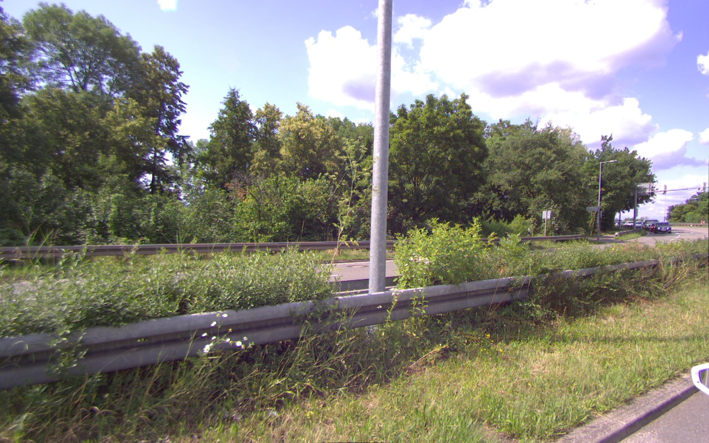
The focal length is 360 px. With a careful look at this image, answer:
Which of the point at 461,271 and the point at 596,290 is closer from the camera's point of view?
the point at 461,271

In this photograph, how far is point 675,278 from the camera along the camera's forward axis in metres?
7.72

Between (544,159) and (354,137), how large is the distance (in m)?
33.1

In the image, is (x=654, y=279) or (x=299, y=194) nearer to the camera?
(x=654, y=279)

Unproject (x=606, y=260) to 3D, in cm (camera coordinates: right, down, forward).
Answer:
(433, 60, 630)

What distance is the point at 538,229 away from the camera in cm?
3045

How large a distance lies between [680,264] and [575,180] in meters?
28.2

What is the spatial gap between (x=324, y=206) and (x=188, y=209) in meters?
6.84

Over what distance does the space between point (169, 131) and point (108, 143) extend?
8.77 m

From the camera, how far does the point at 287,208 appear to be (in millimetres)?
18680

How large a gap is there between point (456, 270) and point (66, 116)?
34.5 meters

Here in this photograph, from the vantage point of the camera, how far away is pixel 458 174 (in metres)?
24.1

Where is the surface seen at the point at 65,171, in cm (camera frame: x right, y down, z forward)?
(-2296, -395, 2857)

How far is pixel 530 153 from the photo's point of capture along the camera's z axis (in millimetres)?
32074

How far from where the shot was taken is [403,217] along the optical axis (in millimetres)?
20819

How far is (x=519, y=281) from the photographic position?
4862 mm

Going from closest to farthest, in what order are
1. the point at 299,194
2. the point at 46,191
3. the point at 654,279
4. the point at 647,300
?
the point at 647,300 → the point at 654,279 → the point at 46,191 → the point at 299,194

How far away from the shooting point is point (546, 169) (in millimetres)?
31329

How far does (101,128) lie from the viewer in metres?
31.2

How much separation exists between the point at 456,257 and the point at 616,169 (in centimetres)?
5226

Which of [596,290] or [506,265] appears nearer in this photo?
[506,265]

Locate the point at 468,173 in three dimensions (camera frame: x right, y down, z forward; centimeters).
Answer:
(718, -316, 2349)

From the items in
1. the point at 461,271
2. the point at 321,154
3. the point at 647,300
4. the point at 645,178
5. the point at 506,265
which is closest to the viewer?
the point at 461,271
